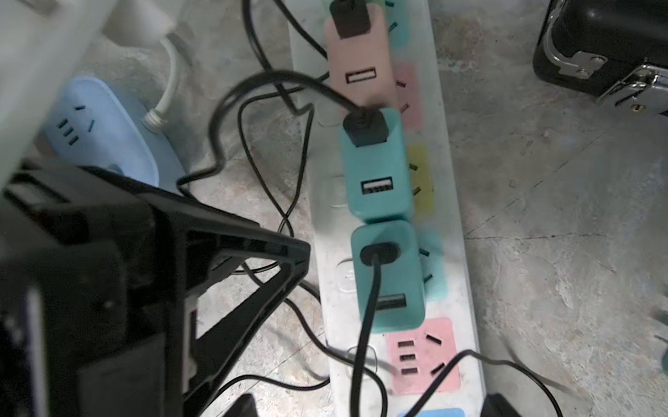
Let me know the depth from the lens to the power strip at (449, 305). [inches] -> 6.6
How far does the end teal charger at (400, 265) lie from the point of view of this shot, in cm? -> 13.0
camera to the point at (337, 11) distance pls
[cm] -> 13.6
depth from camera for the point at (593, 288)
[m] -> 0.180
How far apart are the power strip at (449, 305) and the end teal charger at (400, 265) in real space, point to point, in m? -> 0.055
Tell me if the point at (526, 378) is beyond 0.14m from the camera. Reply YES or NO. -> YES.
